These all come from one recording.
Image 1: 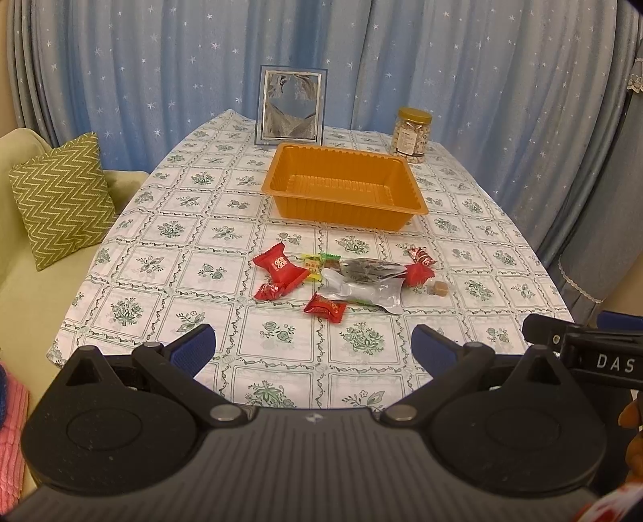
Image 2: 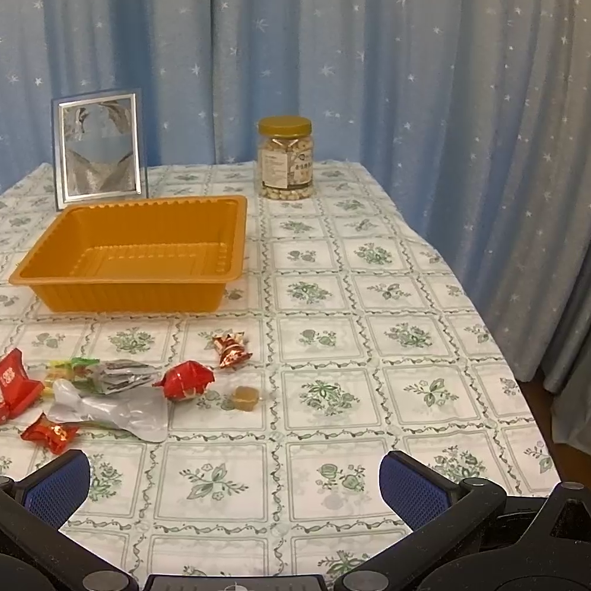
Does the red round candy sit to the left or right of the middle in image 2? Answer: left
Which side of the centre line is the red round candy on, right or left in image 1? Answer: right
